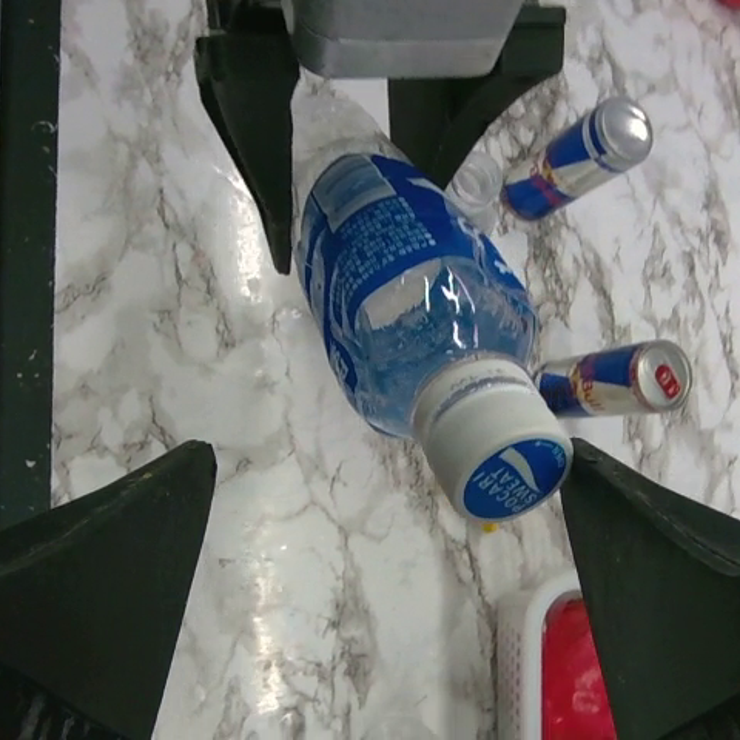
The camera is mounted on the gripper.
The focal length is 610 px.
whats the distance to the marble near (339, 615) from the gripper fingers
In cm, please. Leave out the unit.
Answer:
34.9
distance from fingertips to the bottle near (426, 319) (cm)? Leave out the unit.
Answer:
3.5
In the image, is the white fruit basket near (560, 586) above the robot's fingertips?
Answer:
no
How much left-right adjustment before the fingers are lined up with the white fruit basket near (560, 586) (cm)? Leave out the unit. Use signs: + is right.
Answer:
+11.0
